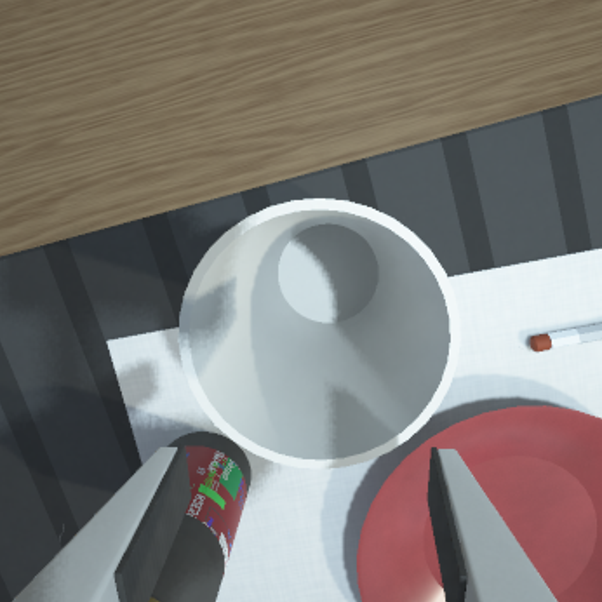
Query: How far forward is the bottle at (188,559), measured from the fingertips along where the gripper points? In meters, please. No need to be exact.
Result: Still 0.04 meters.
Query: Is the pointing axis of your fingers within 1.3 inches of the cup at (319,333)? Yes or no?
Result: Yes
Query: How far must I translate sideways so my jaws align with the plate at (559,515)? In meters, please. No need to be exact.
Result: Approximately 0.13 meters right.
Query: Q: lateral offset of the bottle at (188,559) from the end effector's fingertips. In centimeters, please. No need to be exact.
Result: For the bottle at (188,559): 5 centimeters left.
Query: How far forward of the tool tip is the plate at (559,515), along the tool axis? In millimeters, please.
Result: Close to 118 millimeters.
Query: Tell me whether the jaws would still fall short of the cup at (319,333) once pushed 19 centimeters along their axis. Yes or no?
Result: No
